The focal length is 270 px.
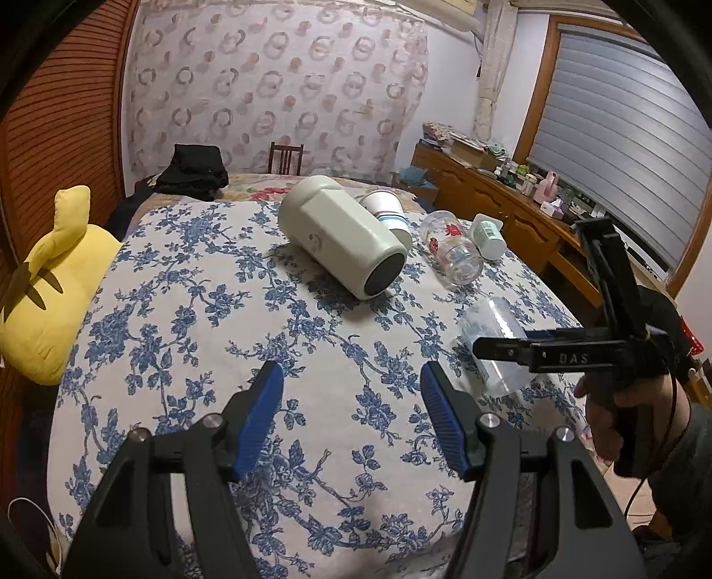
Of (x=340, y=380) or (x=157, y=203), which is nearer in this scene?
(x=340, y=380)

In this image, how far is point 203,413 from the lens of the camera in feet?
0.501

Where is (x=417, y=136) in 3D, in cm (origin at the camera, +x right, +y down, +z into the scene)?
(55.5, -138.1, 204.4)

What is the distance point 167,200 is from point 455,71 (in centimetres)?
239.5

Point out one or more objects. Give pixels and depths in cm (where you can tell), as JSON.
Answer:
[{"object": "wooden sideboard", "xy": [502, 200], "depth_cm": 138.5}, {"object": "yellow cushion", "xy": [48, 289]}]

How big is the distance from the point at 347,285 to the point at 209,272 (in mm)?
147

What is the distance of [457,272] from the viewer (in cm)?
33.2

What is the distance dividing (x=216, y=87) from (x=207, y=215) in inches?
70.13

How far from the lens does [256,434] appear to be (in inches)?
3.19

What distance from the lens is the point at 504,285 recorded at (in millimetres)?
380

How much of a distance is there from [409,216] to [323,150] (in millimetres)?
1752

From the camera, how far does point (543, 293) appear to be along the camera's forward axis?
400 mm

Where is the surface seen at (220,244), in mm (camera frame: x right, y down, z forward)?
(-162, -63, 302)

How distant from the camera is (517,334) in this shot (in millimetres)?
211

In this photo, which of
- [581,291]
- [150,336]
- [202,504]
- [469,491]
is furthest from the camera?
[581,291]

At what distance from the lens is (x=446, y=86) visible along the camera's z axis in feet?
5.705

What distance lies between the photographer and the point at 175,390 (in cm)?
15.7

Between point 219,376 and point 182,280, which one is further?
point 182,280
